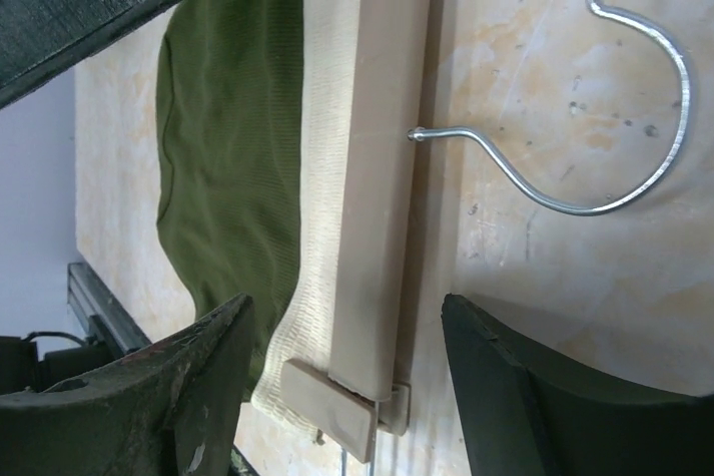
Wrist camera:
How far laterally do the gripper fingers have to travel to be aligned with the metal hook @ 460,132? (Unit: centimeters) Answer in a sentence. Compared with the fingertips, the metal hook @ 460,132 sits off to the side by 3.6 centimeters to the right.
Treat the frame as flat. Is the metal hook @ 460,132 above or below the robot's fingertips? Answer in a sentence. The metal hook @ 460,132 appears above the robot's fingertips in the frame.
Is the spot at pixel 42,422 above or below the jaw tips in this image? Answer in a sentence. The spot at pixel 42,422 appears below the jaw tips in the image.
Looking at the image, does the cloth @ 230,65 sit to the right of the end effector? No
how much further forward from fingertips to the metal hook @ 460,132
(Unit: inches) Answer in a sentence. To be level with the metal hook @ 460,132, the gripper must still advance 1.6 inches.
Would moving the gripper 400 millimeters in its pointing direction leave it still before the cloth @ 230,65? No
